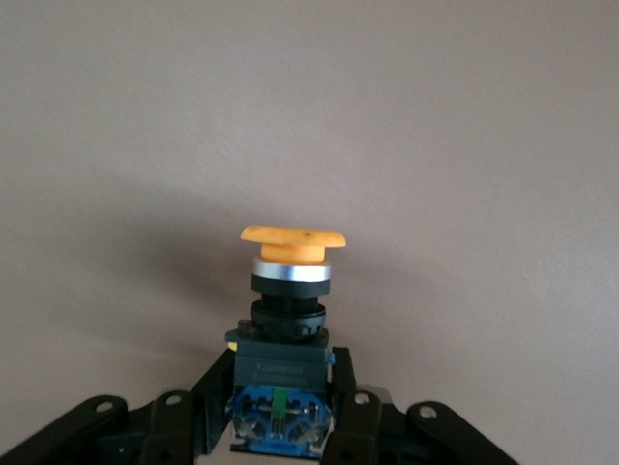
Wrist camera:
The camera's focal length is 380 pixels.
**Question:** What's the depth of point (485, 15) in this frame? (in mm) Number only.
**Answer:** 196

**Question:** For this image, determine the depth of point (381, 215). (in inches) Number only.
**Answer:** 7.8

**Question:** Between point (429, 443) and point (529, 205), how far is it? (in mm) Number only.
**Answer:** 160

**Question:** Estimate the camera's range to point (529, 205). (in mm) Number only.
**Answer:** 209

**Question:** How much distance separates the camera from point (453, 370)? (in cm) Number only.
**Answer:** 21.3

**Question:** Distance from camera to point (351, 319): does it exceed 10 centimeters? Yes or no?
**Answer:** Yes

